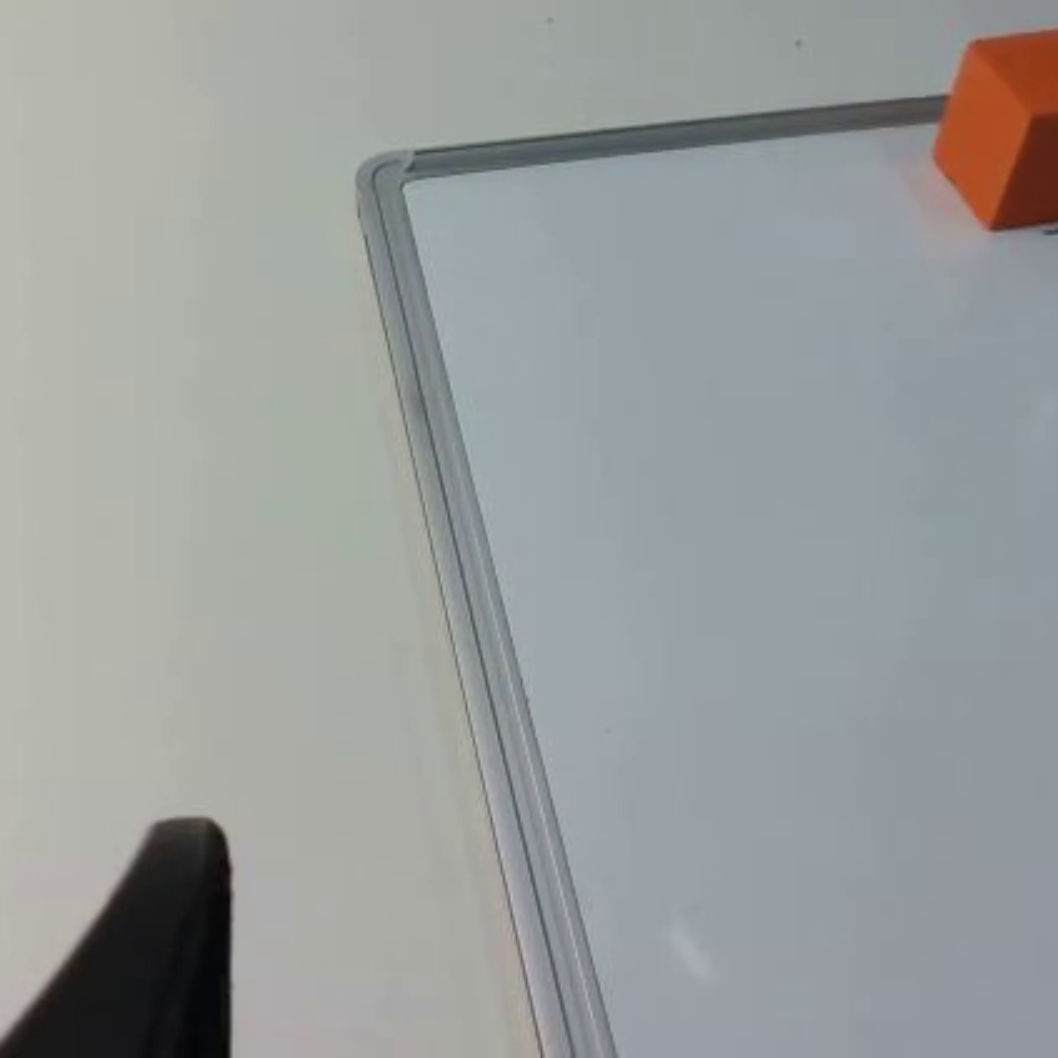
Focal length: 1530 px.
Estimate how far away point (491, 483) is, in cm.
50.0
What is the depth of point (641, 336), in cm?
54.2
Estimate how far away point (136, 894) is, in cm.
9.8
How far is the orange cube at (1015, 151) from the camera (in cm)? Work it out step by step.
True size ≈ 6.9 cm
Endpoints: (1015, 33), (1015, 226)
Size in pixels = 226 − 33 = 193 px
Depth = focal length × true size / size in pixels = 1530 × 6.9 / 193 = 54.7 cm
